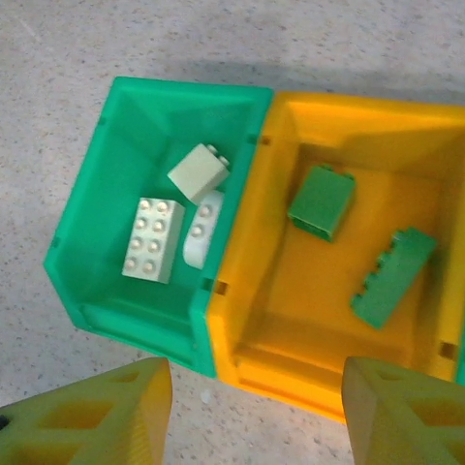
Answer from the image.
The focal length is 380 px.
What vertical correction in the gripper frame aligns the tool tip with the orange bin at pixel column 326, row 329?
Move 0.098 m down.
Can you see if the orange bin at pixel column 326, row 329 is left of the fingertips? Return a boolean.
False
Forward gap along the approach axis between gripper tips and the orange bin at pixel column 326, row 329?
About 0.134 m, forward only.
